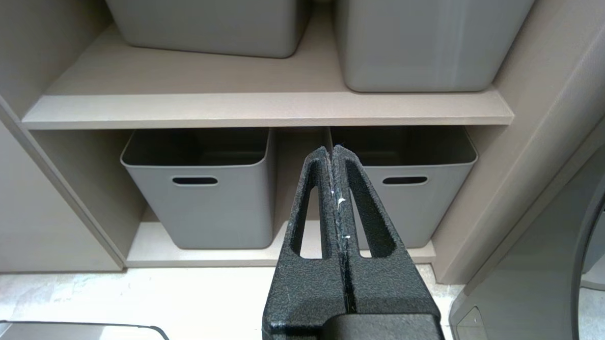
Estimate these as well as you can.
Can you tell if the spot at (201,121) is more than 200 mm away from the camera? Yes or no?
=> Yes.
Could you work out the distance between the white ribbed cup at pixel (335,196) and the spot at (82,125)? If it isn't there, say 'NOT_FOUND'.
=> NOT_FOUND
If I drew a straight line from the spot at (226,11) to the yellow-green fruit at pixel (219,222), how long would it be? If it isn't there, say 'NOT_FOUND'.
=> NOT_FOUND
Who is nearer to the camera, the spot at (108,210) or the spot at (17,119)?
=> The spot at (17,119).
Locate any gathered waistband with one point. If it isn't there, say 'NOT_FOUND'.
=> NOT_FOUND
